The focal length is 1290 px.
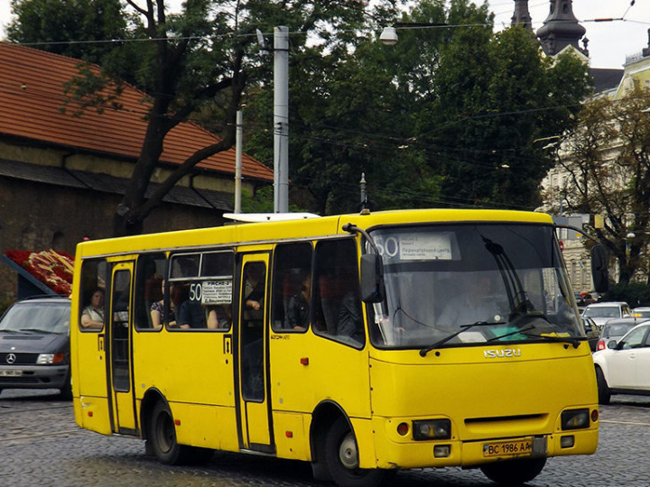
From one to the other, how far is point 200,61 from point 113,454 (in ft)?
86.2

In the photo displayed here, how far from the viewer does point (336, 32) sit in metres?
39.7

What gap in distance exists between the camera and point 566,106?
212 ft

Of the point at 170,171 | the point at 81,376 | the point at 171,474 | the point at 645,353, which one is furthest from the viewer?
the point at 170,171

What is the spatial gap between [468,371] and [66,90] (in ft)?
121

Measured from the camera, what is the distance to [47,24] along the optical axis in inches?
2352

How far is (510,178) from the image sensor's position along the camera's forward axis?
61935mm

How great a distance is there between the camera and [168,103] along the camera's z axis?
145 ft

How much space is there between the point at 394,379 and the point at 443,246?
4.14ft

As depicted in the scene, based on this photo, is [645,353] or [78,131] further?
[78,131]

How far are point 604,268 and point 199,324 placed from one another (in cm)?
429

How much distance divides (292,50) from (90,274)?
24857 millimetres

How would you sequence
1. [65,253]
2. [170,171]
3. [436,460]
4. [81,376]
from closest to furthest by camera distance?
[436,460] → [81,376] → [65,253] → [170,171]

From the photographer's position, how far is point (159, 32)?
133 ft

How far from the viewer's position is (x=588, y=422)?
410 inches

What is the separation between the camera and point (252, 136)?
2649 inches

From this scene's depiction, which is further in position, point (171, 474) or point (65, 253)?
point (65, 253)

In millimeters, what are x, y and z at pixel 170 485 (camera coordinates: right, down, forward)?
(-1384, 2169, 11550)

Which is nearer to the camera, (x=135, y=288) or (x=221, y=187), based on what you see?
(x=135, y=288)

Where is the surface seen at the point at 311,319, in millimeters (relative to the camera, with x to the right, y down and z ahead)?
(-113, 659, 11118)

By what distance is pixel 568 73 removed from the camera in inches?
2574

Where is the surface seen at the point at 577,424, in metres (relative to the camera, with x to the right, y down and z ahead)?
(2.04, 1.47, 10.35)

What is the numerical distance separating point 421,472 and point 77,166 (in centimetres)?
3935
